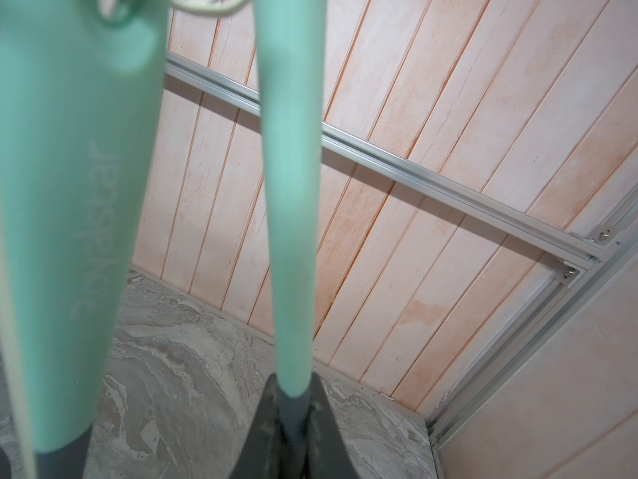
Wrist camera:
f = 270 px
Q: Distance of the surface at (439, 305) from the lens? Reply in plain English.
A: The estimated depth of the surface at (439, 305) from the camera is 48.9 centimeters.
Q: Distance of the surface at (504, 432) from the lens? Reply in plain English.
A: The estimated depth of the surface at (504, 432) from the camera is 45.9 centimeters.
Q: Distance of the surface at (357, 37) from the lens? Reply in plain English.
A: The estimated depth of the surface at (357, 37) from the camera is 39.4 centimeters.
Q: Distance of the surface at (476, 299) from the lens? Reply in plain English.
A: The estimated depth of the surface at (476, 299) from the camera is 47.5 centimeters.
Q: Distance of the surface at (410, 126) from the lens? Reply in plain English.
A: The estimated depth of the surface at (410, 126) from the camera is 41.8 centimeters.
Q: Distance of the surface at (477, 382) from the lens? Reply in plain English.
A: The estimated depth of the surface at (477, 382) from the camera is 50.5 centimeters.
